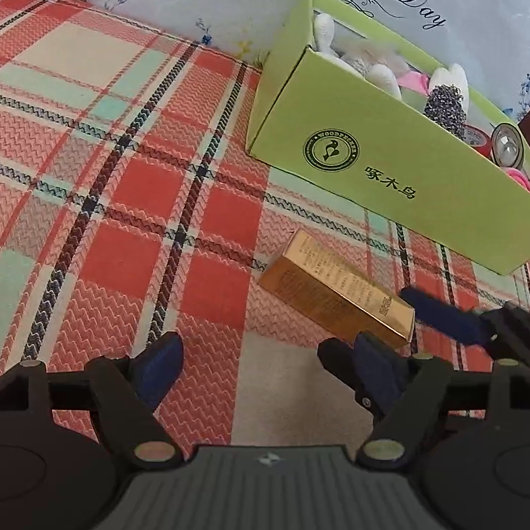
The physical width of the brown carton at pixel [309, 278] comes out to 3.5 cm.
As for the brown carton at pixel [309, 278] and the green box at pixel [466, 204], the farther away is the green box.
